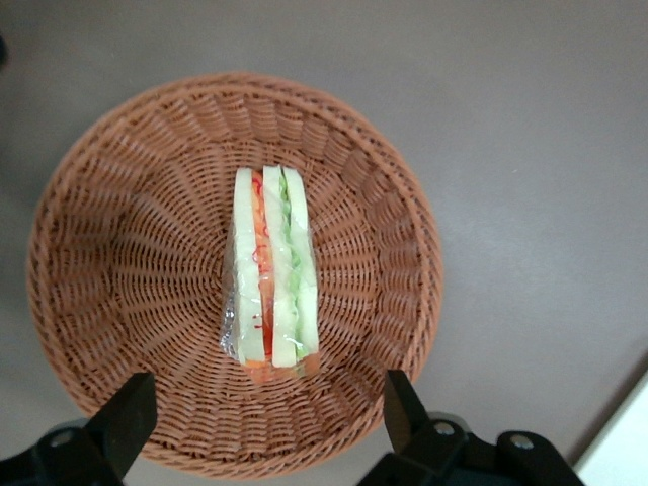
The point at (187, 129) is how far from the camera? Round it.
About 28 centimeters
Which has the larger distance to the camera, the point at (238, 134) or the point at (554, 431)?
The point at (554, 431)
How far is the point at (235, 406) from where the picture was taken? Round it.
About 33 centimeters
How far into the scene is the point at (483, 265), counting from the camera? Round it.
About 34 centimeters
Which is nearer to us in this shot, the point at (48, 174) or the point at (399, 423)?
The point at (399, 423)
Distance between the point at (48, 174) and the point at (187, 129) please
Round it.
About 13 centimeters
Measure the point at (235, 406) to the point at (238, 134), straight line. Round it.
About 22 centimeters
